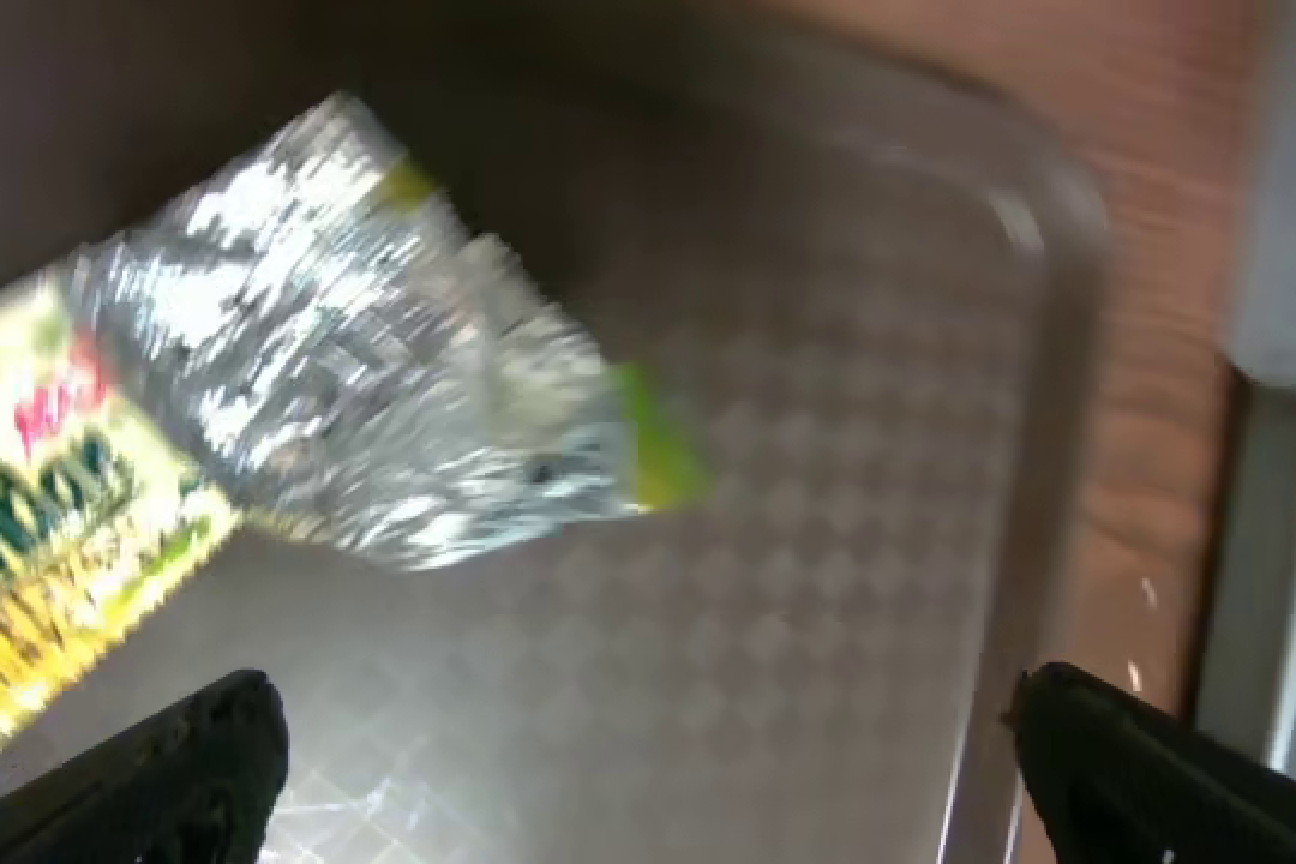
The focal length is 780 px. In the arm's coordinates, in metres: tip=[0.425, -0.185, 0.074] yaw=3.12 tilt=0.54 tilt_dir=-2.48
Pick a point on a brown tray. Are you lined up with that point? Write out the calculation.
Brown tray: pixel (694, 685)
Where the gripper would land: (482, 544)
Error right in the picture ≈ 0.052 m
Error up in the picture ≈ -0.042 m
Picture right, in the arm's axes = (cos(yaw), sin(yaw)) = (cos(3.12), sin(3.12)) = (-1.000, 0.022)
Picture up, in the arm's axes = (-sin(yaw), cos(yaw)) = (-0.022, -1.000)
Move = error right · picture right + error up · picture up = 0.052 · (-1.000, 0.022) + (-0.042) · (-0.022, -1.000) = (-0.051, 0.043) m
New position = tip + move = (0.425, -0.185) + (-0.051, 0.043) = (0.374, -0.142) m
Length of the move = √((-0.051)² + 0.043²) = 0.067 m
Lined up (within 0.02 m)? 0.067 ≥ 0.02, so no
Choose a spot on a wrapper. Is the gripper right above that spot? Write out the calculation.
Wrapper: pixel (49, 517)
Where the gripper would land: (482, 544)
Error right in the picture ≈ -0.073 m
Error up in the picture ≈ 0.014 m
Picture right, in the arm's axes = (cos(yaw), sin(yaw)) = (cos(3.12), sin(3.12)) = (-1.000, 0.022)
Picture up, in the arm's axes = (-sin(yaw), cos(yaw)) = (-0.022, -1.000)
Move = error right · picture right + error up · picture up = -0.073 · (-1.000, 0.022) + 0.014 · (-0.022, -1.000) = (0.073, -0.016) m
New position = tip + move = (0.425, -0.185) + (0.073, -0.016) = (0.498, -0.201) m
Length of the move = √(0.073² + (-0.016)²) = 0.075 m
Lined up (within 0.02 m)? 0.075 ≥ 0.02, so no
